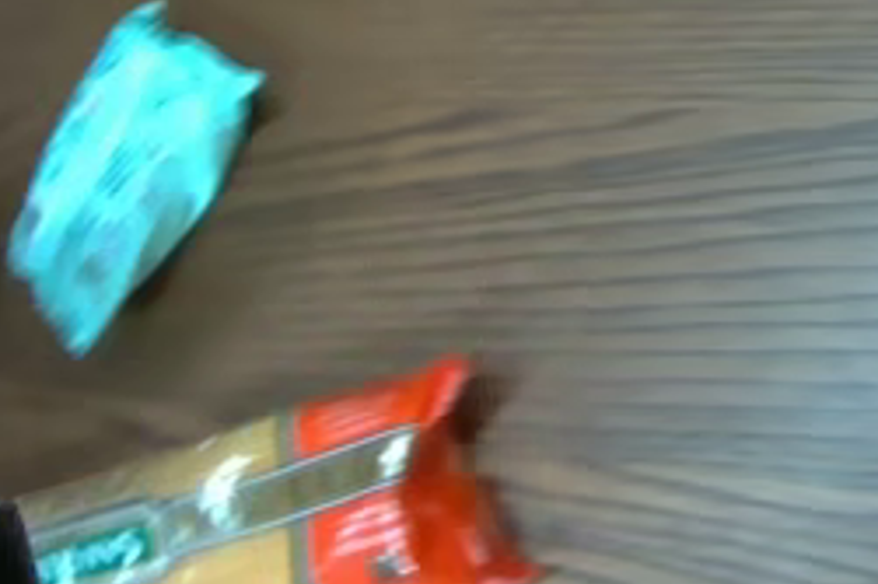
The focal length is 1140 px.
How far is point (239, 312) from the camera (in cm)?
43.8
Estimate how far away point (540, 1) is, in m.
0.425
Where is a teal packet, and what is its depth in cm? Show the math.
Location: (148, 134)
Opposite edges: (43, 314), (205, 44)
Size in the image = √((205 − 43)² + (314 − 44)²) = 315 px
Actual size ≈ 12.7 cm
Depth = focal length × actual size / size in the image = 1140 × 12.7 / 315 = 46.0 cm
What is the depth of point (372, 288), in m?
0.420
